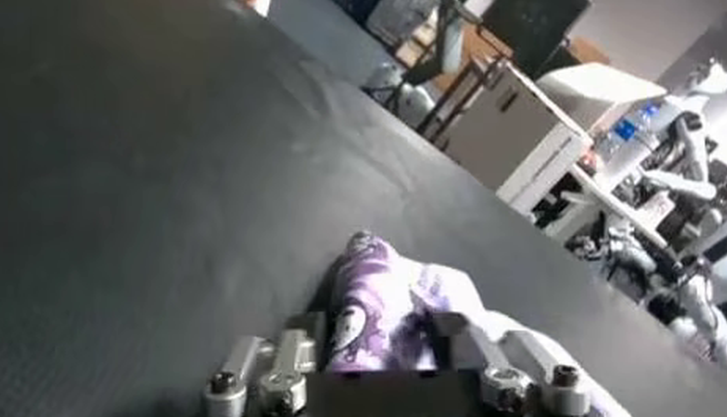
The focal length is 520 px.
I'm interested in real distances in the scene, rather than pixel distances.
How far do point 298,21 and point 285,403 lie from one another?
4317 millimetres

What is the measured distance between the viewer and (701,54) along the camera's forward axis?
238.37 inches

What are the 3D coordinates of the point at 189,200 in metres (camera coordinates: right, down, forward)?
(-0.085, -0.004, 0.250)

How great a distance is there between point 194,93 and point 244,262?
0.148 meters

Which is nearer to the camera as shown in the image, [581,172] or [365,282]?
[365,282]

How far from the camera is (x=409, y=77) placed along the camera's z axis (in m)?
3.720

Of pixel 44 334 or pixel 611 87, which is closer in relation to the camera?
pixel 44 334

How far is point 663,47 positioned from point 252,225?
719.3 centimetres

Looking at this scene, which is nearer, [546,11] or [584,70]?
[546,11]

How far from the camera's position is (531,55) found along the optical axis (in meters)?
2.060

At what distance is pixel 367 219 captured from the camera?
360 mm

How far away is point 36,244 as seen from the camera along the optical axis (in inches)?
6.95

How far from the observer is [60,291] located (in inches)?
6.69

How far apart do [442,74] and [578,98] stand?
1486 mm

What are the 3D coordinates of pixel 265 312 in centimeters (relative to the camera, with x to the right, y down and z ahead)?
(-4.3, 4.5, 22.7)

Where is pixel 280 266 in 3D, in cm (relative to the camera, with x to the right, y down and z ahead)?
(-4.1, 2.9, 25.8)

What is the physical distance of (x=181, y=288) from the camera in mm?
206

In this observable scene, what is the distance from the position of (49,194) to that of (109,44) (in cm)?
15.2

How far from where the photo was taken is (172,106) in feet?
1.001

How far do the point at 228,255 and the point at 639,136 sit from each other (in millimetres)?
1431

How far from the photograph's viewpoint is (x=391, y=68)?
3.875 m

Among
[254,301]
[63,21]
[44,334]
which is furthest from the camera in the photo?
[63,21]

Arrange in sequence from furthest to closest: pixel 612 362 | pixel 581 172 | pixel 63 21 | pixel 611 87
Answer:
pixel 611 87 → pixel 581 172 → pixel 612 362 → pixel 63 21
